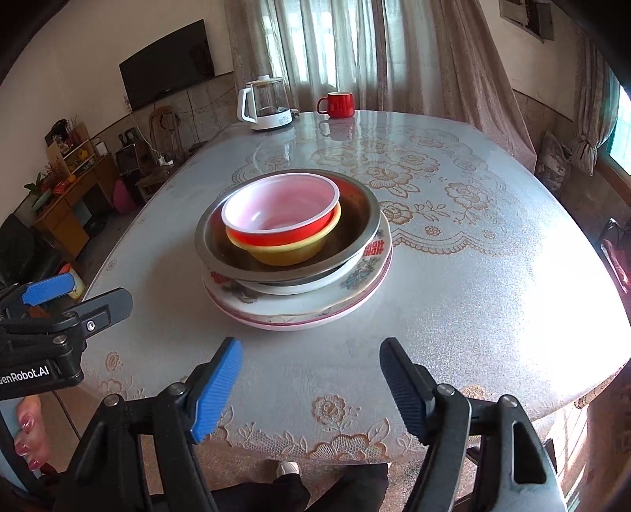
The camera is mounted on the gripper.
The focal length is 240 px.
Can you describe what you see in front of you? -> A round table with a patterned cover holds a stack of bowls and plates, with a glass kettle and a mug behind it, in a room with a wall-mounted TV and curtains.
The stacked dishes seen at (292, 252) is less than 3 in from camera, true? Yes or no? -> No.
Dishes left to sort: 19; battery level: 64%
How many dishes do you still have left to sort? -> 19 dishes
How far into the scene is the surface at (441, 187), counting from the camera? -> About 14.1 in.
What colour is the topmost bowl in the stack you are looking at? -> The topmost bowl is pink.
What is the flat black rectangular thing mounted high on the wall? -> A television
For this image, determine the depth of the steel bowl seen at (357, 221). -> About 8.7 in.
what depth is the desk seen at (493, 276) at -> About 9.1 in.
